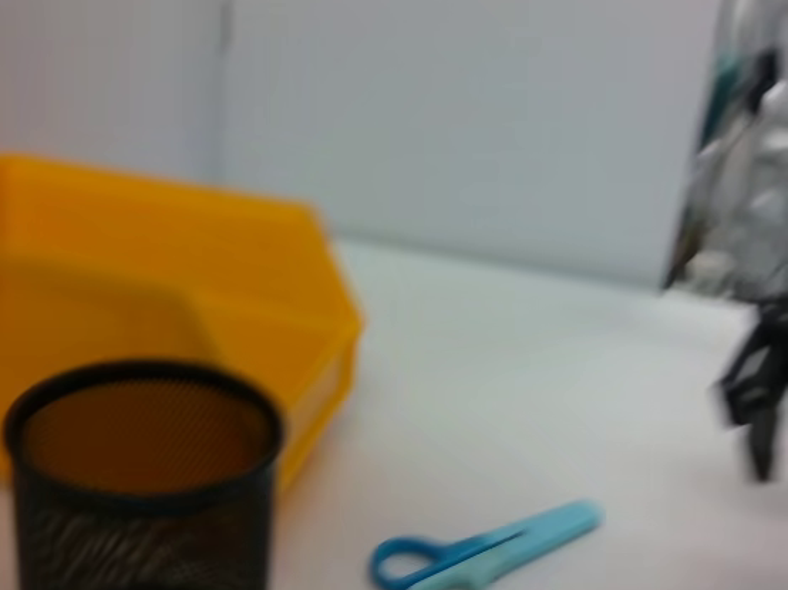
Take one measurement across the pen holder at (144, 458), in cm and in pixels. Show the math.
Actual size ≈ 7.1 cm
Edges: (14, 494), (272, 494)
Size in pixels = 272 − 14 = 258 px
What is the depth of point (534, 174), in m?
0.73
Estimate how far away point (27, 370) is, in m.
0.37
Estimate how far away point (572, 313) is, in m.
0.65
